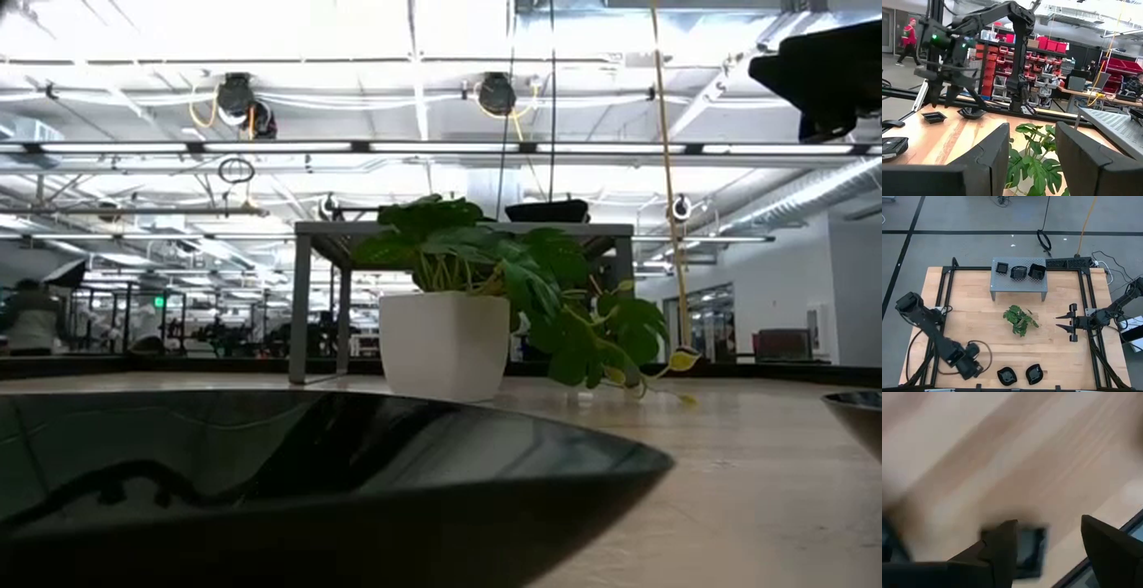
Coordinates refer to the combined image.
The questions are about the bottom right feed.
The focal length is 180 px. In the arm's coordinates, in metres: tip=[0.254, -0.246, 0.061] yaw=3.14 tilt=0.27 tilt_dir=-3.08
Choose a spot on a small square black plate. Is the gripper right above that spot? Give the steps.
Small square black plate: pixel (1032, 550)
Where the gripper would land: (1024, 489)
Gap right in the picture ≈ 0.004 m
Gap up in the picture ≈ -0.063 m
Picture right, in the arm's axes = (cos(yaw), sin(yaw)) = (cos(3.14), sin(3.14)) = (-1.000, 0.002)
Picture up, in the arm's axes = (-sin(yaw), cos(yaw)) = (-0.002, -1.000)
Move = gap right × picture right + gap up × picture up = 0.004 × (-1.000, 0.002) + (-0.063) × (-0.002, -1.000) = (-0.004, 0.063) m
Target = tip + move = (0.254, -0.246) + (-0.004, 0.063) = (0.250, -0.183) m
Length of the move = √((-0.004)² + 0.063²) = 0.063 m
Lined up (within 0.02 m)? 0.063 ≥ 0.02, so no
